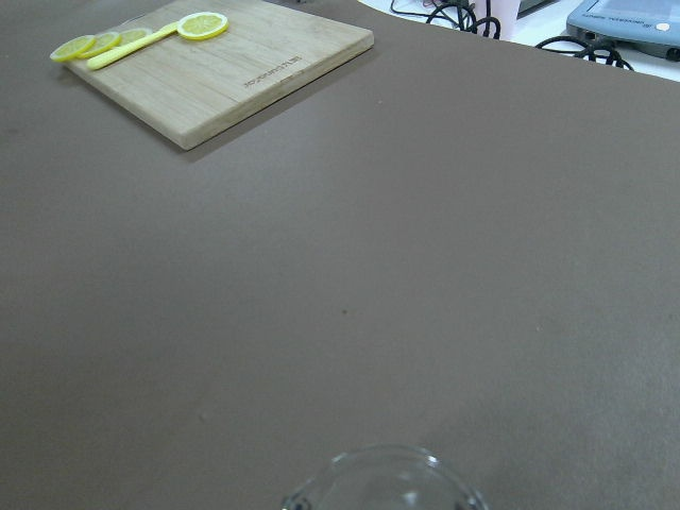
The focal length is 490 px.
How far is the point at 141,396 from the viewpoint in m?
0.27

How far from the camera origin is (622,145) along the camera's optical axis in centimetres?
35.8

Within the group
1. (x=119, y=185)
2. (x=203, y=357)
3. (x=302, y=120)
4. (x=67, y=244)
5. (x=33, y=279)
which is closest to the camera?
(x=203, y=357)

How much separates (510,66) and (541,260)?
0.811 feet

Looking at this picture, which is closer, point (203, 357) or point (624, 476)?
point (624, 476)

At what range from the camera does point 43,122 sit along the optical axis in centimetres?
51.6

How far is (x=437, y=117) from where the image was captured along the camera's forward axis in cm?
41.7

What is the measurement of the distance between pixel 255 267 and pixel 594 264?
0.680ft

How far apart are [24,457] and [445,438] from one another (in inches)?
8.38

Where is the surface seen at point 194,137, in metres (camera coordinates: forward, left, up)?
(0.432, 0.129, 0.102)

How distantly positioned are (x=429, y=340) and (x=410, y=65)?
0.32 meters

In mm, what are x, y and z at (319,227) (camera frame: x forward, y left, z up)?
(341, 15, 18)

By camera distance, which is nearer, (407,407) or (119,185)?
(407,407)

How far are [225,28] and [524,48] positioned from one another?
1.094 ft

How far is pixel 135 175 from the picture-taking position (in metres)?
0.42

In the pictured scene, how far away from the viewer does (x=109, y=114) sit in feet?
1.67

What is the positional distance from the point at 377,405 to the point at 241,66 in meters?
0.39

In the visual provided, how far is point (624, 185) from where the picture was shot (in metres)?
0.33

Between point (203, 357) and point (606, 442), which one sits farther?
point (203, 357)

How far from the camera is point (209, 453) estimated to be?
239 mm

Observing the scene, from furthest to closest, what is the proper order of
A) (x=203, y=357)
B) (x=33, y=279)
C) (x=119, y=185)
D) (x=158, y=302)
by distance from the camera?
1. (x=119, y=185)
2. (x=33, y=279)
3. (x=158, y=302)
4. (x=203, y=357)

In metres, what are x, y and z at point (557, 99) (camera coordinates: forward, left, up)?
(0.410, -0.180, 0.129)

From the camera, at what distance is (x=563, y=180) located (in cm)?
34.0
